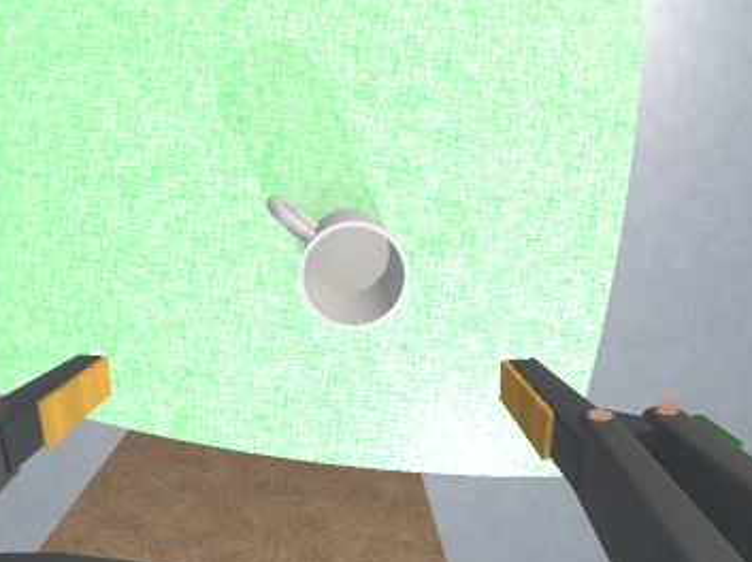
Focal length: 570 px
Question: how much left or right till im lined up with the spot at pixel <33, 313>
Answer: Left: 25.4 centimeters.

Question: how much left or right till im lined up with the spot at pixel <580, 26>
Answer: Right: 19.9 centimeters.

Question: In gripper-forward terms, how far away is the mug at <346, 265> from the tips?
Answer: Approx. 28.0 centimeters.

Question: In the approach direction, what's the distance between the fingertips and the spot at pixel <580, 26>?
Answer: Approx. 28.3 centimeters.

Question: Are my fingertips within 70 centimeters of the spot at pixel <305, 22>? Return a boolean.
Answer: True

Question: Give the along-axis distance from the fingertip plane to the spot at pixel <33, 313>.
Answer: Approx. 27.8 centimeters.

